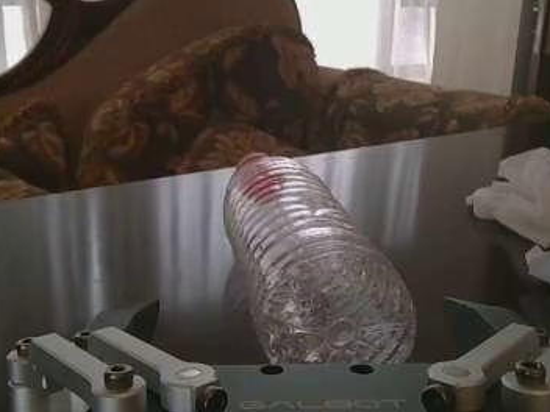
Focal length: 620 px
Euclidean distance the spot at pixel x=205, y=106 to the wads seen at x=533, y=195 (m):
1.22
true distance the spot at pixel x=360, y=103 to the spot at pixel x=438, y=31 (m):
1.07
measured depth of the wads seen at x=533, y=195 (m):
0.43
the spot at pixel x=363, y=88 / the spot at pixel x=308, y=131 distance (m):
0.19
sensor-to-spot at pixel x=317, y=83 distance (m):
1.74
the spot at pixel x=317, y=83 distance from the spot at pixel x=221, y=66 (m):
0.30
estimated depth of the spot at pixel x=363, y=88 (m):
1.67
which nearer the spot at pixel x=438, y=31 vs the spot at pixel x=360, y=103:
spot at pixel x=360, y=103
